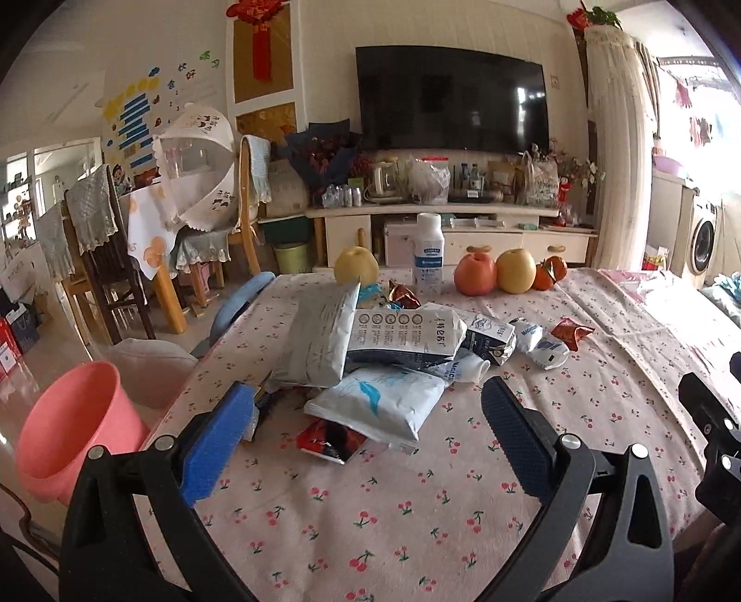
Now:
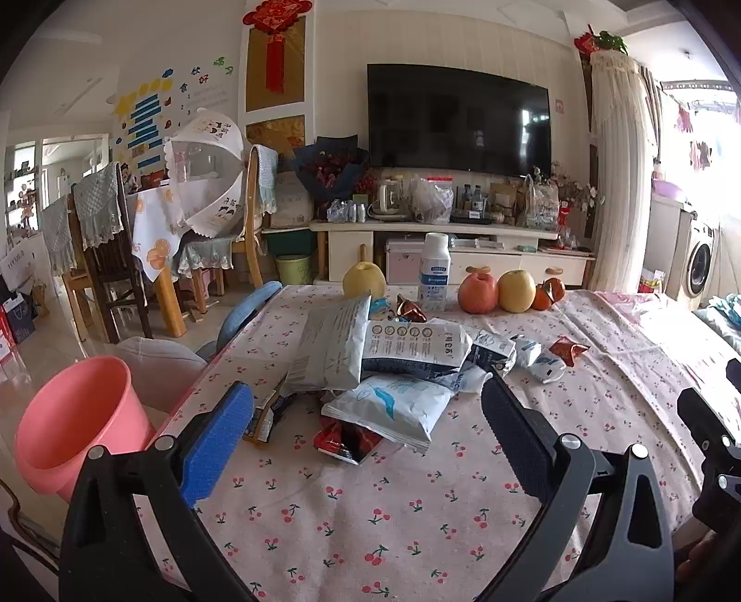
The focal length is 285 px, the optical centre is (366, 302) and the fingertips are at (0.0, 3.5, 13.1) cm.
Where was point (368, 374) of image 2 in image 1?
[356, 366]
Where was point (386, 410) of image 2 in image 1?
[371, 407]
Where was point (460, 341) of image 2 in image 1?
[452, 327]
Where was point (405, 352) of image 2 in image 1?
[393, 341]
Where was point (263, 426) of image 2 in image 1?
[249, 424]
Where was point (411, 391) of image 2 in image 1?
[400, 385]
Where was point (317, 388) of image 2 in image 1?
[300, 384]
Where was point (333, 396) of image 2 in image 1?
[318, 392]
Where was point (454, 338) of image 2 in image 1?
[446, 325]
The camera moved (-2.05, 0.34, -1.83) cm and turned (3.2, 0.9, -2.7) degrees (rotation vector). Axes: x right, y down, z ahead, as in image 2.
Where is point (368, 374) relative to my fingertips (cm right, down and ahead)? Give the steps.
Match in image 1: (356, 366)
Lens distortion: small
Without the rotation = (356, 366) rotated by (-3.2, -0.9, 2.7) degrees = (348, 382)
Disparity in x = 348 - 368 = -20 px
Pixels from centre = 348 - 366 = -18 px
Depth = (focal length * move right - pixels from centre * move ahead) / disparity = (285 * (-2.05) - (-18) * (-1.83)) / (-20) = (-584.25 - 32.94) / (-20) = -617.19 / (-20) = 30.9 cm
Right of the camera: about 0.3 cm
Down from the camera: about 8.0 cm
From the fingertips = (right, down, depth) - fingertips = (0.3, 8.0, 30.9) - (0.0, 3.5, 13.1) = (0.3, 4.5, 17.8) cm
Between the fingers? no
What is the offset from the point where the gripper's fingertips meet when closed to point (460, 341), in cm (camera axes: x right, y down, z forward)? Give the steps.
Match in image 1: (452, 327)
Lens distortion: too large to triangulate
Depth: about 30.1 cm
Right of the camera: about 10.4 cm
Down from the camera: about 4.3 cm
From the fingertips = (right, down, depth) - fingertips = (10.4, 4.3, 30.1) - (0.0, 3.5, 13.1) = (10.4, 0.8, 17.0) cm
Between the fingers? no
